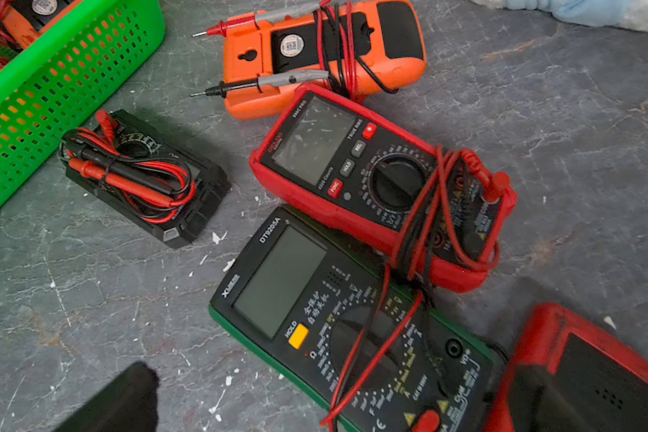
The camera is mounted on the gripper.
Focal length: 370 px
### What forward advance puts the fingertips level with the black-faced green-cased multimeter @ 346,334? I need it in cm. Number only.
9.4

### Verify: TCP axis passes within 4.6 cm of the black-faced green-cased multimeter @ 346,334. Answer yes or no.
No

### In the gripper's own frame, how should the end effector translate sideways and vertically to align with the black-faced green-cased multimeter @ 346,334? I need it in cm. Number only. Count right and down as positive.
(0.2, 9.4)

